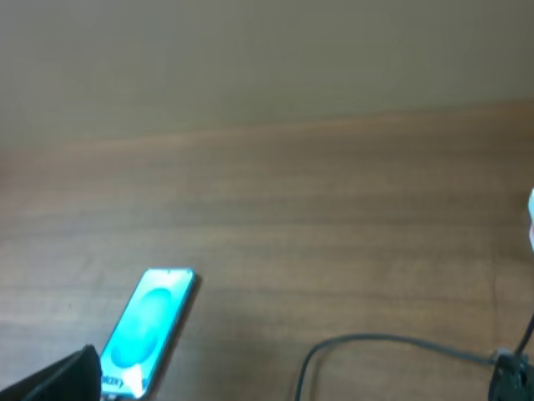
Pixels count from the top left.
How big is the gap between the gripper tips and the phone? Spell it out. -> Thirty-six centimetres.
